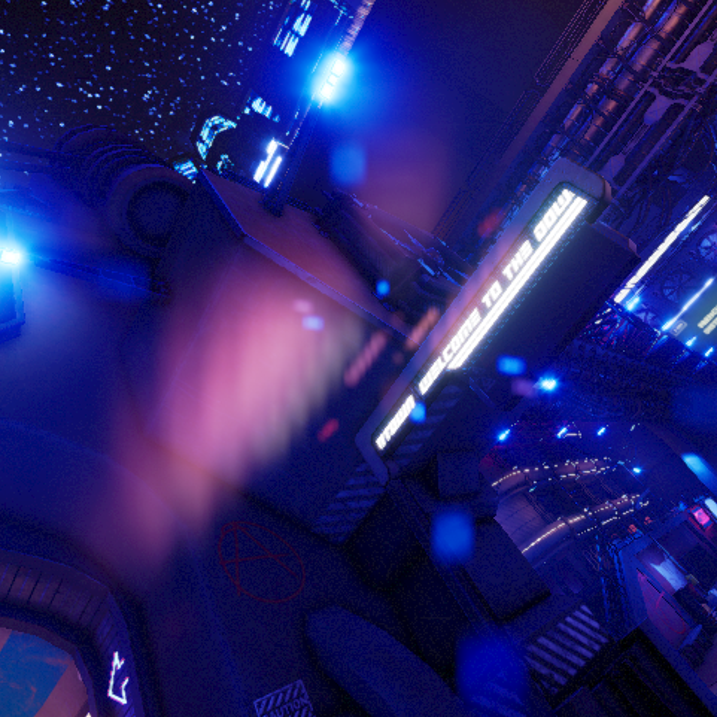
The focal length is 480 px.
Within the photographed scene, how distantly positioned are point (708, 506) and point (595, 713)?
3824 cm

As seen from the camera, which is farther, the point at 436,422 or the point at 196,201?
the point at 196,201

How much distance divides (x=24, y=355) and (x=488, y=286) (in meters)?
9.74

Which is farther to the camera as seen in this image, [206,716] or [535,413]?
[535,413]

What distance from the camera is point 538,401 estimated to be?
66.5ft

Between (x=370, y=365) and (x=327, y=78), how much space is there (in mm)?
5714

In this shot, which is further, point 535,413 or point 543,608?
point 535,413

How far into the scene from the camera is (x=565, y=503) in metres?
37.9

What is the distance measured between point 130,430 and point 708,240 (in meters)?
58.1

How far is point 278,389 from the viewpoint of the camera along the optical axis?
31.4 feet

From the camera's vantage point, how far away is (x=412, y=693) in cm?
733

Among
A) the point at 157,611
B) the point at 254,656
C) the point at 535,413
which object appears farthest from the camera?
the point at 535,413

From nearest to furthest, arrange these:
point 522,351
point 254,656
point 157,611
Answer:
point 522,351 → point 254,656 → point 157,611

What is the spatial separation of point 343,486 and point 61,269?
6.86 metres

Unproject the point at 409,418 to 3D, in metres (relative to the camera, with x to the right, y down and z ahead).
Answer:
(0.81, 0.90, 7.32)

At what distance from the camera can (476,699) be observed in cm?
826

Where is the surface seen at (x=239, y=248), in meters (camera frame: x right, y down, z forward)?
(-2.07, -1.97, 8.59)

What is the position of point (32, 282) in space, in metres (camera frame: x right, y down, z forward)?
(-8.08, -1.94, 12.60)

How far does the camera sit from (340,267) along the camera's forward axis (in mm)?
9766

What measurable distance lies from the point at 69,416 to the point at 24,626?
5.11m

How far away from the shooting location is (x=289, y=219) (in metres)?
10.5

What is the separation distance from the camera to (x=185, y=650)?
350 inches

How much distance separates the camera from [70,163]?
52.3 ft
